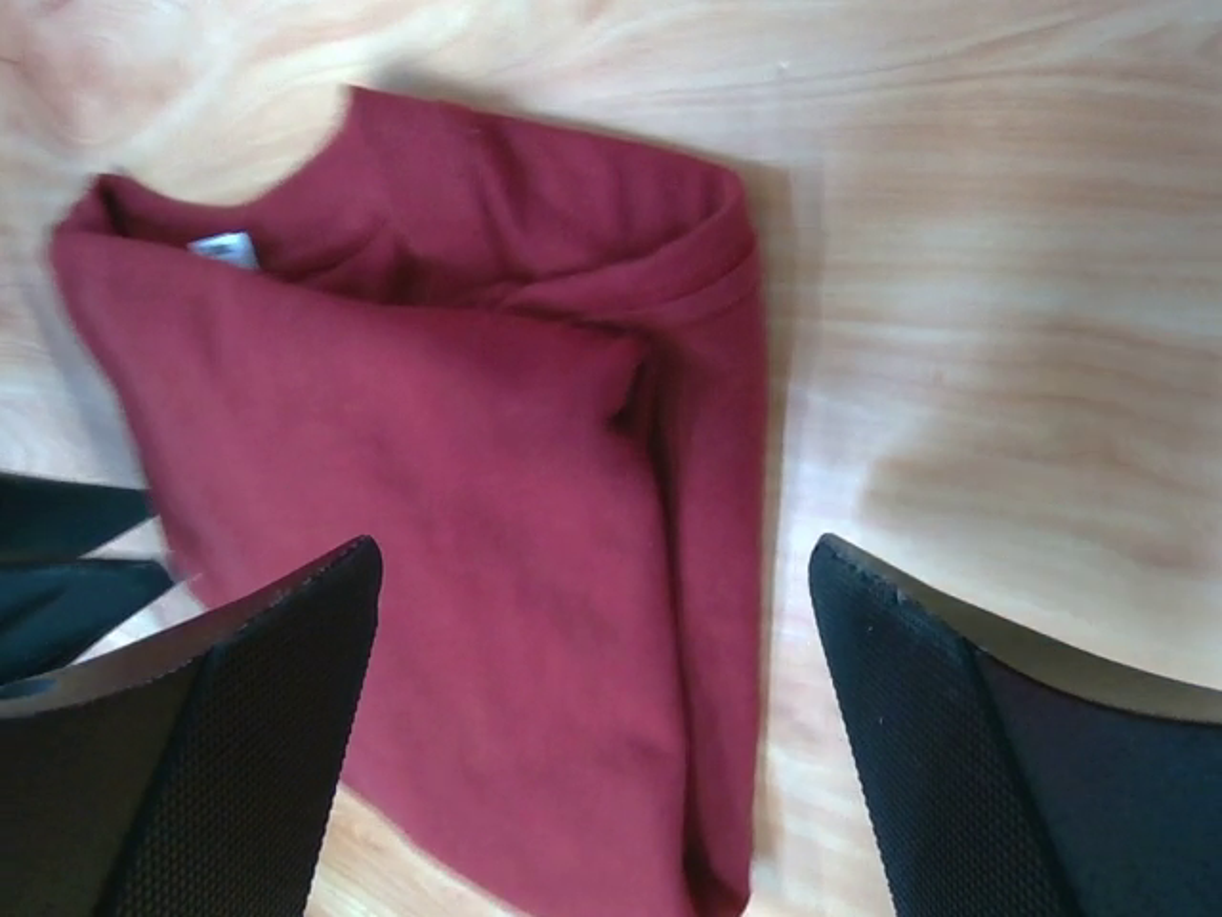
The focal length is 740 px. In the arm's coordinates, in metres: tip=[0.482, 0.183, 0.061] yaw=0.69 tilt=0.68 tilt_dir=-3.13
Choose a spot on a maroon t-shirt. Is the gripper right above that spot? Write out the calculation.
Maroon t-shirt: pixel (485, 354)
Spot straight below the gripper: (668, 492)
Offset right in the image: about -0.045 m
Offset up in the image: about 0.028 m
Image right, in the arm's axes = (cos(yaw), sin(yaw)) = (cos(0.69), sin(0.69)) = (0.771, 0.637)
Image up, in the arm's axes = (-sin(yaw), cos(yaw)) = (-0.637, 0.771)
Move = offset right * image right + offset up * image up = -0.045 * (0.771, 0.637) + 0.028 * (-0.637, 0.771) = (-0.053, -0.007) m
Target = tip + move = (0.482, 0.183) + (-0.053, -0.007) = (0.429, 0.176) m
Length of the move = sqrt((-0.053)^2 + (-0.007)^2) = 0.053 m
Lined up (within 0.02 m)? 0.053 >= 0.02, so no
